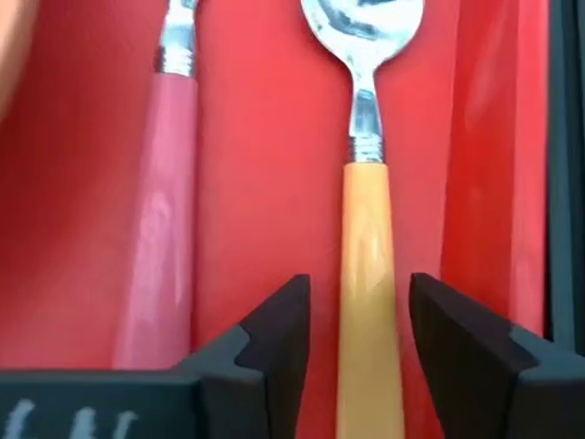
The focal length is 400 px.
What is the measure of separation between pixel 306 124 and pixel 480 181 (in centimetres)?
5.3

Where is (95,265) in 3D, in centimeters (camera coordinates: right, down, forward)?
(-5.1, 1.2, 10.7)

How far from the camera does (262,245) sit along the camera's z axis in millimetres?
112

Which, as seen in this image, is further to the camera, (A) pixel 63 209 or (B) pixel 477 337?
(A) pixel 63 209

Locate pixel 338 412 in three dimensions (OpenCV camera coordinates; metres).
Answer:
(0.012, 0.050, 0.100)

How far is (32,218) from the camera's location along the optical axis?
0.352 feet

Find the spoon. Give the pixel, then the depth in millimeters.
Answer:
[362,183], 110 millimeters

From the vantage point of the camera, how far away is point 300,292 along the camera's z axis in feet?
0.296

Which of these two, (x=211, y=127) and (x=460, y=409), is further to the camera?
(x=211, y=127)

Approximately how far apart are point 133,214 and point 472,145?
98 millimetres

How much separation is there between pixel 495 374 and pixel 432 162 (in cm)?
7.6

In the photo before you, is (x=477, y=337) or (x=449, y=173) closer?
(x=477, y=337)

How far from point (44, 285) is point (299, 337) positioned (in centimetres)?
6.9

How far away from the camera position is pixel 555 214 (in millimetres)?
108

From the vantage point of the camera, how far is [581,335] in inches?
4.00

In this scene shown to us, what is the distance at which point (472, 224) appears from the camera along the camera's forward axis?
0.106 meters

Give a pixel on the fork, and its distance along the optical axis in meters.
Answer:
[160,183], 0.103 meters

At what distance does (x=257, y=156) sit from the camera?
0.117 m

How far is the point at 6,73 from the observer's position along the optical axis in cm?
8.1
